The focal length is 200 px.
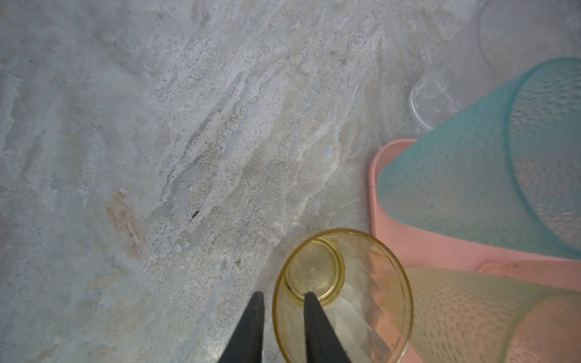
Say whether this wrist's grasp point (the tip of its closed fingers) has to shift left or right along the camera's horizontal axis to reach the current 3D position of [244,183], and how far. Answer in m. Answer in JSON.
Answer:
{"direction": "left", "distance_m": 0.037}

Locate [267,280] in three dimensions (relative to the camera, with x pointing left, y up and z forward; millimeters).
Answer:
(16, -76, 176)

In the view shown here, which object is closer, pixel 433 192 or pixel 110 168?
pixel 433 192

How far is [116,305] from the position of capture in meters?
0.164

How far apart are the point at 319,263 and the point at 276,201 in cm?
6.3

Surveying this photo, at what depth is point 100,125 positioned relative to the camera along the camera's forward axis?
0.592 feet

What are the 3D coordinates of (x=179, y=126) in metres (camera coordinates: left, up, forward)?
(0.097, 0.051, 0.186)

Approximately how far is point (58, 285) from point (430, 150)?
0.935 ft

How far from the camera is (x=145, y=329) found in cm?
16.3

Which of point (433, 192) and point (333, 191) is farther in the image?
point (333, 191)

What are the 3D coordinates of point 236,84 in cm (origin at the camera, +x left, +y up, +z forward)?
(4.8, 9.1, 19.6)

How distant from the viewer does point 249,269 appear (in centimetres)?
17.6

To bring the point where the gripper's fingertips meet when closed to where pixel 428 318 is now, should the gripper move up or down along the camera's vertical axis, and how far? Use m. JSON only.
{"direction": "down", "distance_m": 0.024}

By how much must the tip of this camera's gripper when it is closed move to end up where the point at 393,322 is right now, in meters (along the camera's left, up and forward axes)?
(-0.058, -0.018, 0.015)

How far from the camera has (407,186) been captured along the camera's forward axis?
0.453 ft

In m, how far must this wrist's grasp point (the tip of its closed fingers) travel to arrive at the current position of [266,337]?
0.103

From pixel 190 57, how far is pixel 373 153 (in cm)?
19.7

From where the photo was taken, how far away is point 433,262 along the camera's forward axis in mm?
186

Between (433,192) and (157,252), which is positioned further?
(157,252)

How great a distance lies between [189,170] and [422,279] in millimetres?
203

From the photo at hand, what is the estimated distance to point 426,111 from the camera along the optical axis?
198mm

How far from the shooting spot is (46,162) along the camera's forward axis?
173mm

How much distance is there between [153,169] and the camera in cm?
17.9

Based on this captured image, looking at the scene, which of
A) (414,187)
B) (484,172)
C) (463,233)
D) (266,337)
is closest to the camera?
(484,172)

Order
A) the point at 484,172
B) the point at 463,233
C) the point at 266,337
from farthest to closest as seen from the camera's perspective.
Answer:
the point at 266,337, the point at 463,233, the point at 484,172

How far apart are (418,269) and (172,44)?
29.0 centimetres

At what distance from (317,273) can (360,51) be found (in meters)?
0.212
